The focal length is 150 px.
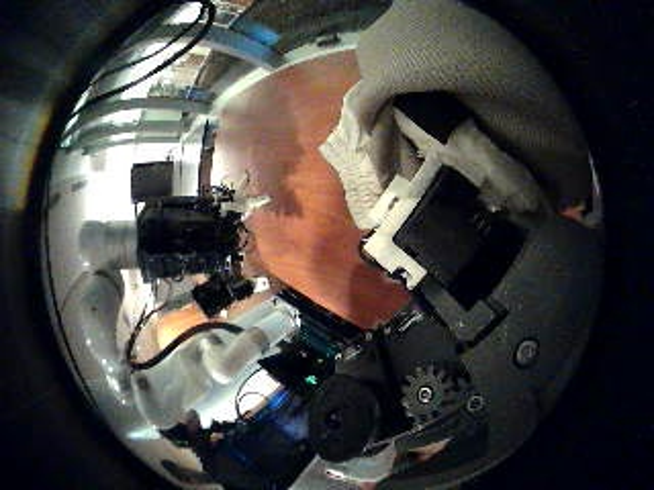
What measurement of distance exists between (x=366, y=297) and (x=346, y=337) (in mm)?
212

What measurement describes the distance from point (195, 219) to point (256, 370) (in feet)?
2.878

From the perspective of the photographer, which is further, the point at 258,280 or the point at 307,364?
the point at 307,364

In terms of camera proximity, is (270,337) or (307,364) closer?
(270,337)

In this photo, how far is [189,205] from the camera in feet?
0.687

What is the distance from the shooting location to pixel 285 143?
0.326 metres

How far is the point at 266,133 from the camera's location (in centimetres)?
35.4

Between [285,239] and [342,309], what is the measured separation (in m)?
0.217

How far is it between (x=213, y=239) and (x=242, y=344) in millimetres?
361

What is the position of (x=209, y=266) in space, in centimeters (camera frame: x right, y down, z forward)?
(-15.5, 3.5, 18.3)

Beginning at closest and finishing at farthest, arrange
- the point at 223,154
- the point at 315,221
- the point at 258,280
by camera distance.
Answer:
the point at 258,280 → the point at 315,221 → the point at 223,154

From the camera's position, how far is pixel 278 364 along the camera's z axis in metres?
0.460

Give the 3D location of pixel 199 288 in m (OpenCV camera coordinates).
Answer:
(-0.201, 0.079, 0.205)

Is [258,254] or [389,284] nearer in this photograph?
[389,284]

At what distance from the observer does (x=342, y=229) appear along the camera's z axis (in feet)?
0.955

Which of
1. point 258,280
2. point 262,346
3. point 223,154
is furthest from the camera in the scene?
point 223,154

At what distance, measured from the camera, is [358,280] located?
29.3cm

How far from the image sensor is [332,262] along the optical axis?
319mm

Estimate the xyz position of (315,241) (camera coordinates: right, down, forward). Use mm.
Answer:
(-12, 2, 332)

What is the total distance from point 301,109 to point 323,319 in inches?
23.15

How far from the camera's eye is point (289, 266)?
15.50 inches

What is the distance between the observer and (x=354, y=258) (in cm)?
28.9

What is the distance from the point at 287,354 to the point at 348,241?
0.570 m
